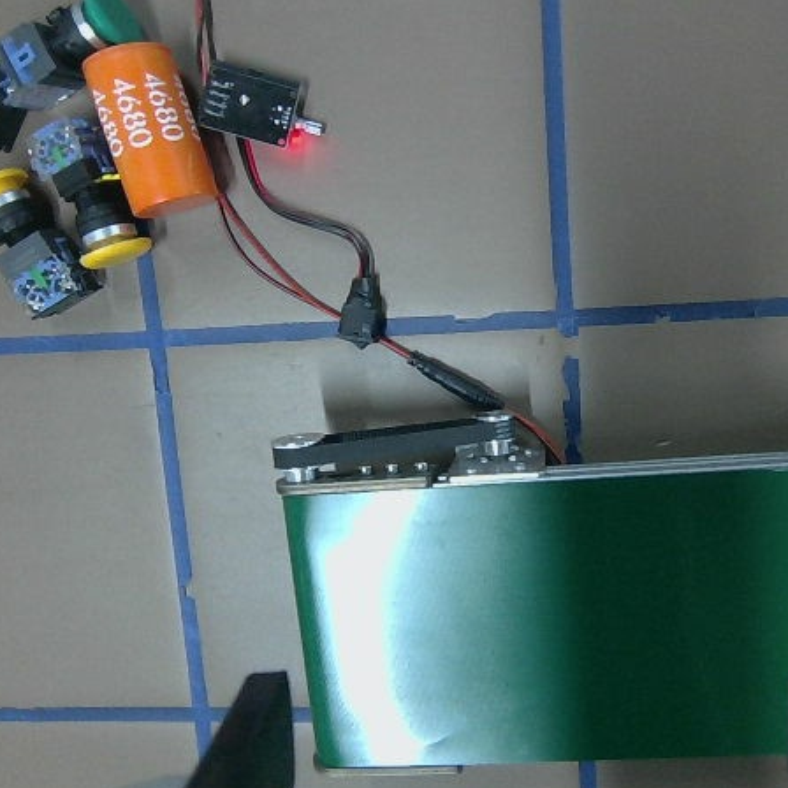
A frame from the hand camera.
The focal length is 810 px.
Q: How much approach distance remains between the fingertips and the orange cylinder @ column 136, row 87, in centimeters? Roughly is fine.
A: 28 cm
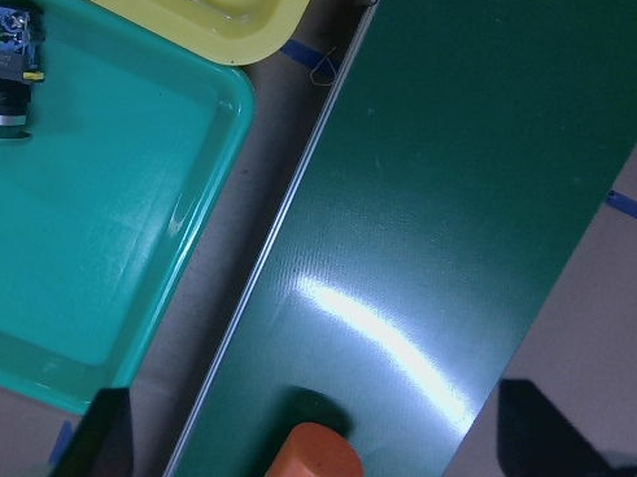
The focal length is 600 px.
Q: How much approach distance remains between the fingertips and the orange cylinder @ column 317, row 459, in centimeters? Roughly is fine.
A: 15 cm
